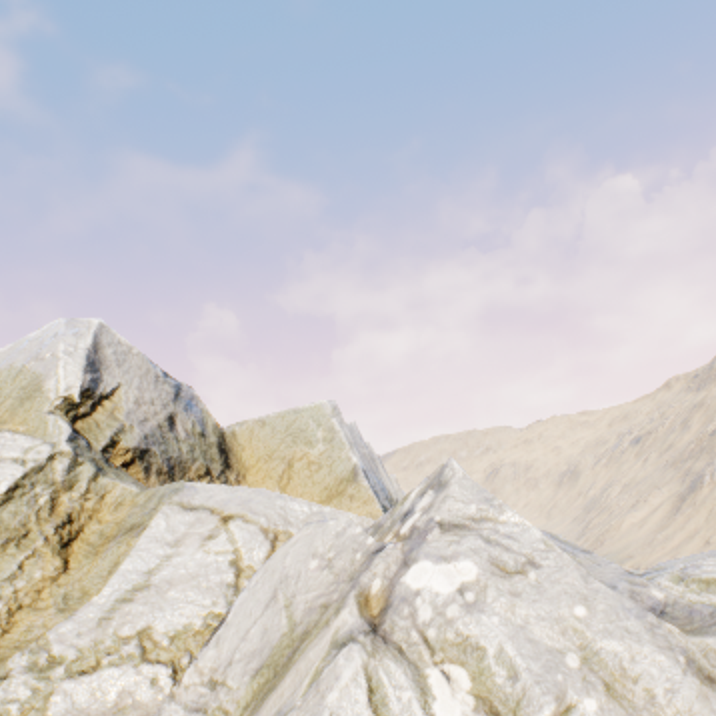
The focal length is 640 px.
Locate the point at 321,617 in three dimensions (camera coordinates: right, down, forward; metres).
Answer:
(-0.35, 2.77, 6.84)

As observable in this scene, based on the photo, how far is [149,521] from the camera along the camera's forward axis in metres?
11.2

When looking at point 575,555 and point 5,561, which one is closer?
point 575,555

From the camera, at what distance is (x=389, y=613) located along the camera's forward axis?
598cm

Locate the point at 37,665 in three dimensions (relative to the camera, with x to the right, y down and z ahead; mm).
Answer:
(-4231, 4146, 9049)

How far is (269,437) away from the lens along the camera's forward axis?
1742cm

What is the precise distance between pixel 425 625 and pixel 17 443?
8.95 meters

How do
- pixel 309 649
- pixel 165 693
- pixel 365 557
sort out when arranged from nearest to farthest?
pixel 309 649, pixel 365 557, pixel 165 693

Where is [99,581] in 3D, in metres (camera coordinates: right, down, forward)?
(-4.06, 3.60, 10.70)

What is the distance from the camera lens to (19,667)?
9.02 metres

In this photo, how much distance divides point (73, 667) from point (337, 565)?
4353mm

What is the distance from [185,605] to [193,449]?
239 inches

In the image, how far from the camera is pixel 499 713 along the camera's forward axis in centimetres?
494

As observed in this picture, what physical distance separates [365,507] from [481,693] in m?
10.8

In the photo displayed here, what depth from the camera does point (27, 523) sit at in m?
11.2

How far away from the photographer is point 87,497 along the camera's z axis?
1188 cm

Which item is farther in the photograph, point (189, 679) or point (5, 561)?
point (5, 561)

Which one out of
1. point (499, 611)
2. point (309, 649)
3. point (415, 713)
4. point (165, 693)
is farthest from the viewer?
point (165, 693)

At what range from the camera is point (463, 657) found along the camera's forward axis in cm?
545

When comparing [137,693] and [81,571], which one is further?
[81,571]

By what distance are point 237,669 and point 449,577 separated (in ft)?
8.65

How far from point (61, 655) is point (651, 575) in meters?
12.9

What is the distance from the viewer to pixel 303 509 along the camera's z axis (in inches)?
438
